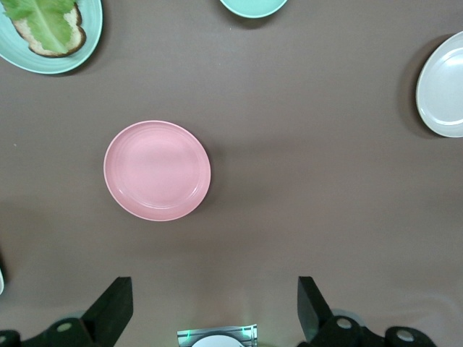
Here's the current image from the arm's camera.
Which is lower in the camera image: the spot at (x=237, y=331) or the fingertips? the spot at (x=237, y=331)
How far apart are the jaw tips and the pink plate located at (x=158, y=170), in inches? 16.3 in
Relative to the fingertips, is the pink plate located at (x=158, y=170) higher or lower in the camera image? higher
